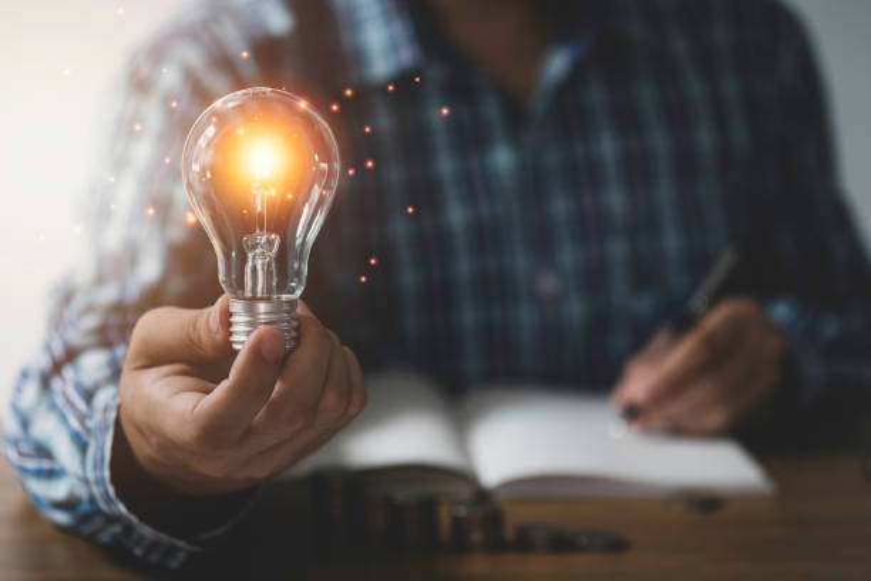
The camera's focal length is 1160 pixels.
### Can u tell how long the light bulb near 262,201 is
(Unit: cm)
around 9.3 cm

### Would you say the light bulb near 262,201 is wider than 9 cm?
nope

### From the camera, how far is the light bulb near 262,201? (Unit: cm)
around 41.9 cm

